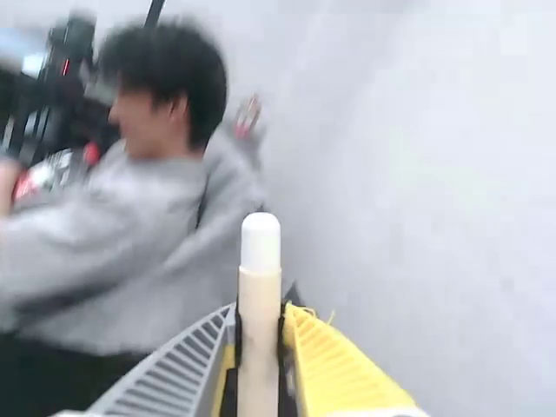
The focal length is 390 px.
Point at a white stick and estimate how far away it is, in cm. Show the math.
Location: (259, 291)
Endpoints: (240, 314), (279, 315)
Apparent span = sqrt((279 - 240)**2 + (315 - 314)**2) = 39 px
Physical span ~ 1.3 cm
Depth = focal length * physical span / apparent span = 390 * 1.3 / 39 = 13.0 cm
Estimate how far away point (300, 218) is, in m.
1.40
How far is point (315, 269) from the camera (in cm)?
123.5
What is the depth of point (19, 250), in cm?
57.9
